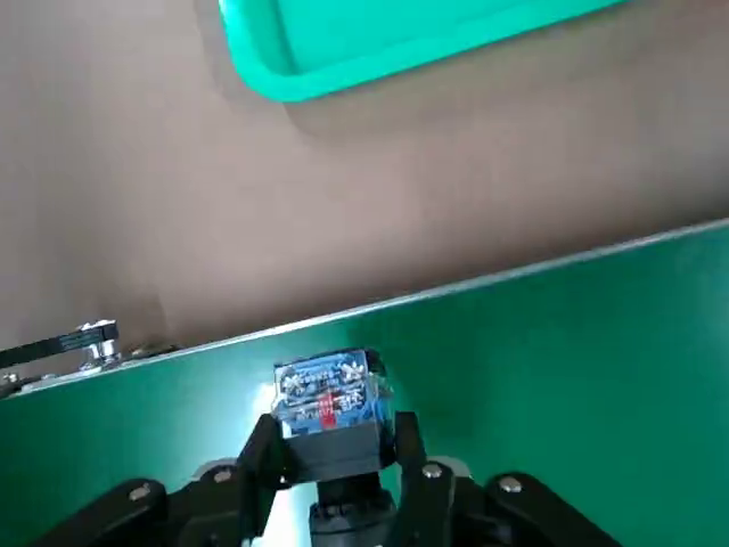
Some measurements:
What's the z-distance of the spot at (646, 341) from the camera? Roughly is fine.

approx. 19 centimetres

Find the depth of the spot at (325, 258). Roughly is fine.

approx. 28 centimetres

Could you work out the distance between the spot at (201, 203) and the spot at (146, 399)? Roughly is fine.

approx. 13 centimetres

